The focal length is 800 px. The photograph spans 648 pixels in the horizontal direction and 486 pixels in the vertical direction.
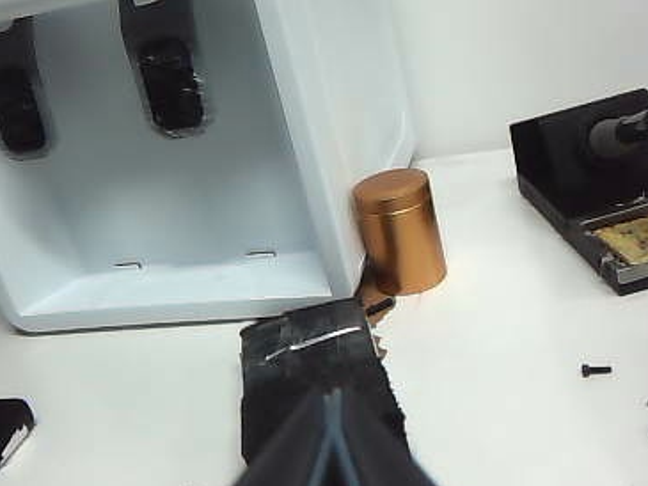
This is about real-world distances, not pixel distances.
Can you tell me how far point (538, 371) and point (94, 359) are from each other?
0.269 metres

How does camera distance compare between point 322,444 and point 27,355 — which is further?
point 27,355

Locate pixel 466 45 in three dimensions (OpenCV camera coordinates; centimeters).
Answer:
(11.1, -15.5, 62.3)

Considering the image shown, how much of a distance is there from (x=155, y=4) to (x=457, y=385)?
24.3 centimetres

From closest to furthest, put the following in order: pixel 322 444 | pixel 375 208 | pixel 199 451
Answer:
pixel 322 444, pixel 199 451, pixel 375 208

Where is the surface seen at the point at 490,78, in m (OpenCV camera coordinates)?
(0.132, -0.130, 0.632)

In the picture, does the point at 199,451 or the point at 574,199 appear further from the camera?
the point at 574,199

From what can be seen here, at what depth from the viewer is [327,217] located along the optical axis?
44.3 cm

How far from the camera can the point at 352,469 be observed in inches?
3.30

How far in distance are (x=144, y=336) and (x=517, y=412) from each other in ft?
0.809

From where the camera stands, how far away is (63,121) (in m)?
0.508

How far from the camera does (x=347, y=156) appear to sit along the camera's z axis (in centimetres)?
47.1

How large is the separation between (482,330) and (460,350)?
19 mm

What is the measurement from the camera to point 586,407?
36.3 centimetres

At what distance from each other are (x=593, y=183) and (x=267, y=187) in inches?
7.78

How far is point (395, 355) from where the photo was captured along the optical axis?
0.429 m

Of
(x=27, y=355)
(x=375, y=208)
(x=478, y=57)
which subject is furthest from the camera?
(x=478, y=57)

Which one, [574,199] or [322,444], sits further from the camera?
[574,199]

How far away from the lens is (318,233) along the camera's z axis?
0.450 metres

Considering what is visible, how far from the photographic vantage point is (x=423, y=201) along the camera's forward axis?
0.460m

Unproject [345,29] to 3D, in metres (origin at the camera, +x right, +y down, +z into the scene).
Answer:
(0.013, -0.131, 0.488)

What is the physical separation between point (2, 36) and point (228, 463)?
0.264 meters

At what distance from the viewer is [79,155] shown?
52.1 cm
